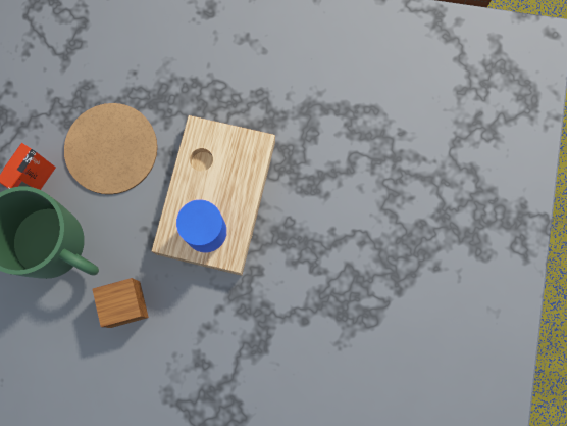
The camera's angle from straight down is 11°.
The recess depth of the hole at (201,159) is 14 millimeters.
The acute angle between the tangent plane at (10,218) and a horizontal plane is 87°.
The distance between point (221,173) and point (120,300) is 157 millimeters.
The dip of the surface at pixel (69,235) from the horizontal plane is 88°.
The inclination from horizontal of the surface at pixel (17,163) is 0°.
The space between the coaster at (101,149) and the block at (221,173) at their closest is 26 millimeters.
